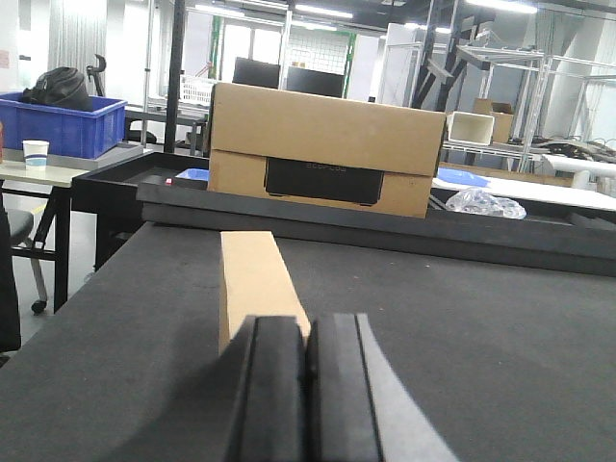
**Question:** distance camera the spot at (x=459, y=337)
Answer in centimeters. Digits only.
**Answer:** 68.2

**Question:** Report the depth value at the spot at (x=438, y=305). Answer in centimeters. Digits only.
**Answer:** 77.5

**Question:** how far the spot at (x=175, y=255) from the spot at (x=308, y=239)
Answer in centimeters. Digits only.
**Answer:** 29.3

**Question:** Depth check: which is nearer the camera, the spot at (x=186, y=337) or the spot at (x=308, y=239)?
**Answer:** spot at (x=186, y=337)

